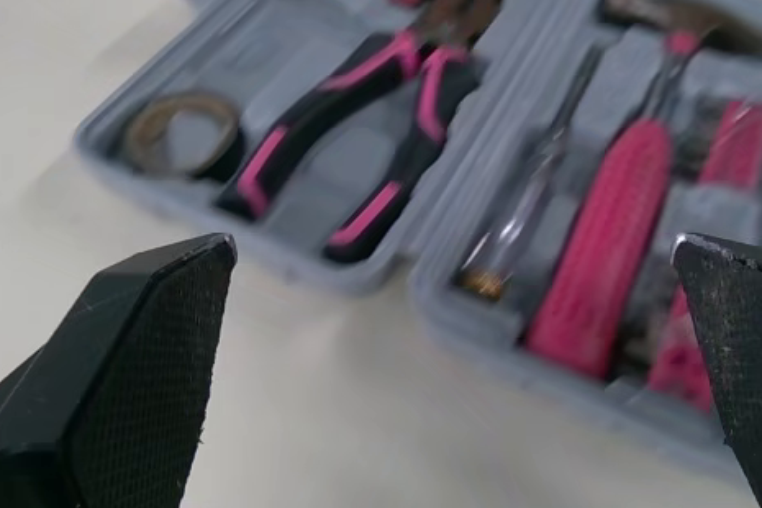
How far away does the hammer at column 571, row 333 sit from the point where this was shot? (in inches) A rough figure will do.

7 inches

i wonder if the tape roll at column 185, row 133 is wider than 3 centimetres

yes

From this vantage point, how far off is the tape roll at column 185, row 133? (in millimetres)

235 millimetres

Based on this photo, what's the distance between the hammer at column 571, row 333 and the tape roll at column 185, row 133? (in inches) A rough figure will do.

6 inches

